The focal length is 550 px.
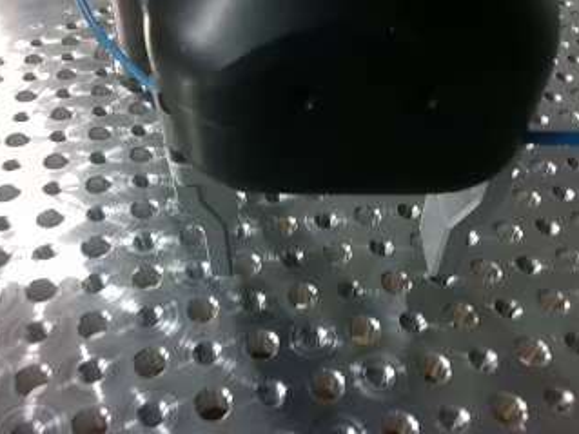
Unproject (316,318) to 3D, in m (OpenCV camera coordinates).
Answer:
(0.008, 0.028, 0.151)

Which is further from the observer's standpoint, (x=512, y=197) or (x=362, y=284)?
(x=512, y=197)

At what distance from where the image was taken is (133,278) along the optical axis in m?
0.158

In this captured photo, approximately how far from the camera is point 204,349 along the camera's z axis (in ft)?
0.471

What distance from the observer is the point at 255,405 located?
13.3 cm

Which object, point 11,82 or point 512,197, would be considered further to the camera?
point 11,82

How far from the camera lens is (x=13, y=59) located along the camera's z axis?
0.237 meters

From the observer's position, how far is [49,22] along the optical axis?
0.854 ft

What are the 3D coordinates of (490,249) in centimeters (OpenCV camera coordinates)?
(6.3, 1.0, 17.2)

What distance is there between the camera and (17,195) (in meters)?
0.180

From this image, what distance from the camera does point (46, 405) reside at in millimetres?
131

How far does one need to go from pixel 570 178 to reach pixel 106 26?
0.689 feet

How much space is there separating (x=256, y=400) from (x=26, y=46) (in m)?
0.194

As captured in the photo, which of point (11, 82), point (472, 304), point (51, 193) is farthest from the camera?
point (11, 82)

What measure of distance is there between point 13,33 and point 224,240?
17.4cm

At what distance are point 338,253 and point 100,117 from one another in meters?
0.108

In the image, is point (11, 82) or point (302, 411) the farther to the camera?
point (11, 82)

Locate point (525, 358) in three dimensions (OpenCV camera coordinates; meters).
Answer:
(0.063, 0.038, 0.145)

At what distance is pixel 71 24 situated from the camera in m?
0.260

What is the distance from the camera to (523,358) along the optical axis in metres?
0.145

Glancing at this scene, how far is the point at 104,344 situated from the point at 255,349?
1.54 inches

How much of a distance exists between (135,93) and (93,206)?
0.064 m

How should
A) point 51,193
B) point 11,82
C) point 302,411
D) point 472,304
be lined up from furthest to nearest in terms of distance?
1. point 11,82
2. point 51,193
3. point 472,304
4. point 302,411
